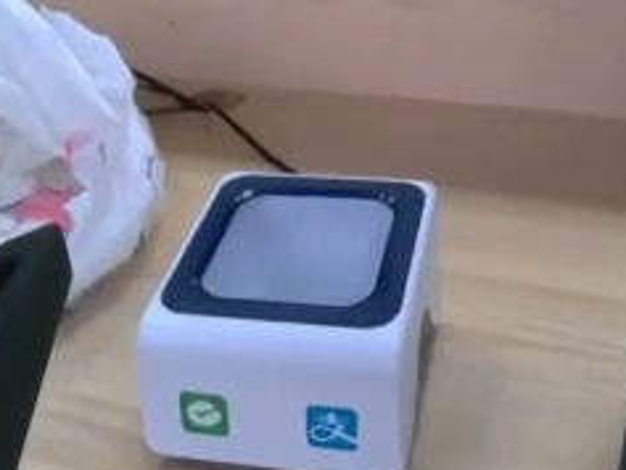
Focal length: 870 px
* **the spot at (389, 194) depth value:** 348 millimetres
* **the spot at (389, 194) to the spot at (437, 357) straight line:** 72 millimetres
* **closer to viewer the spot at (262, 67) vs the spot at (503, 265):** The spot at (503, 265)
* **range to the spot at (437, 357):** 361 millimetres
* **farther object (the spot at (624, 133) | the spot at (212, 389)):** The spot at (624, 133)
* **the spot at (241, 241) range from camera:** 333 millimetres
